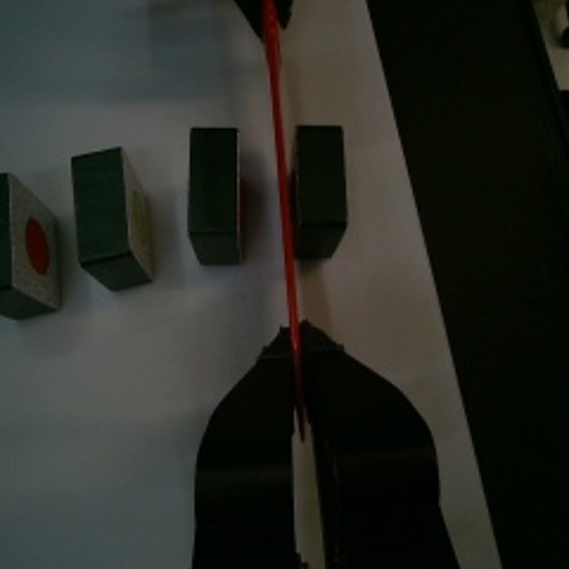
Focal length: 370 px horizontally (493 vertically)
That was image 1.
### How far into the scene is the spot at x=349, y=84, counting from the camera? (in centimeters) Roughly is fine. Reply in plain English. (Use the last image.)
Relative to the camera, the spot at x=349, y=84 sits at a depth of 20 centimeters.

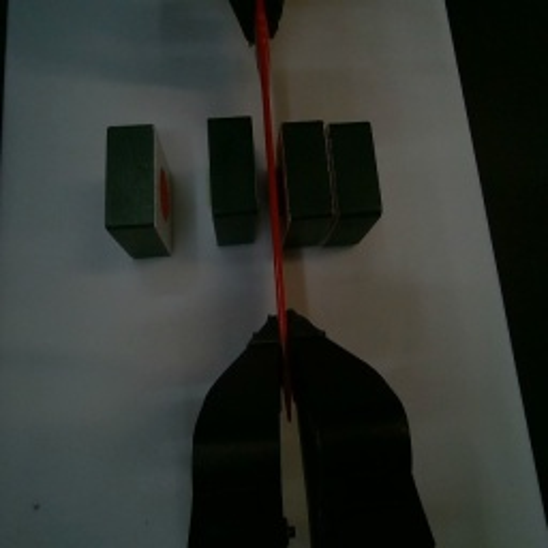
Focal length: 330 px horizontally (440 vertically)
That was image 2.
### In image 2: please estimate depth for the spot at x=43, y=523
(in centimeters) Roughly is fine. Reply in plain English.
Seen from the camera, the spot at x=43, y=523 lies at a depth of 15 centimeters.

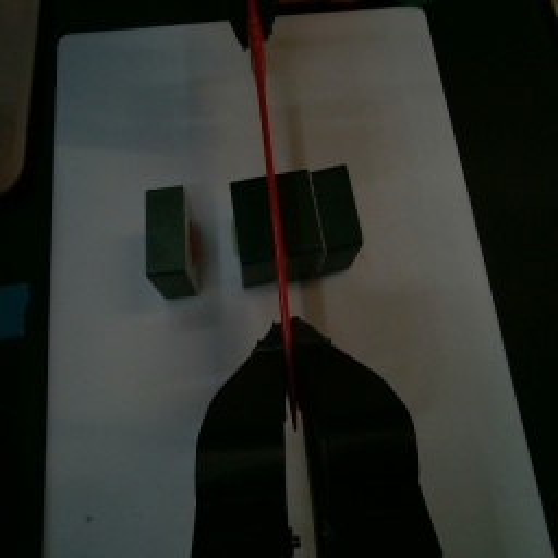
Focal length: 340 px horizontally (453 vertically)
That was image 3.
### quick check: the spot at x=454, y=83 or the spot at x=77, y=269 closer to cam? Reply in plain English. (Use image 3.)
Between the spot at x=454, y=83 and the spot at x=77, y=269, the one closer to the camera is the spot at x=77, y=269.

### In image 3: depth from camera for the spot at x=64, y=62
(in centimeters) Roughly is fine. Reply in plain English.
The distance between the lens and the spot at x=64, y=62 is 24 centimeters.

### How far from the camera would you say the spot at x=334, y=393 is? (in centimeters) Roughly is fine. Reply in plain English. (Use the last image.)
Measured from the camera, the spot at x=334, y=393 is 9 centimeters away.

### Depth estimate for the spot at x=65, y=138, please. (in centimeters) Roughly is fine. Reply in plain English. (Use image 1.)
Judging by eye, the spot at x=65, y=138 is 18 centimeters from the camera.

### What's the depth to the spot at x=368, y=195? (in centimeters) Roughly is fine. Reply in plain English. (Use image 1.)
The distance between the lens and the spot at x=368, y=195 is 19 centimeters.

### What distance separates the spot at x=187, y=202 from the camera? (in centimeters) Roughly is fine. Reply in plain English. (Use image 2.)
The depth of the spot at x=187, y=202 is 18 centimeters.

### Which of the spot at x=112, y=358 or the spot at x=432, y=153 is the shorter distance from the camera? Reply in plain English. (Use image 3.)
Checking the spot at x=112, y=358 against the spot at x=432, y=153, the one with less depth is the spot at x=112, y=358.

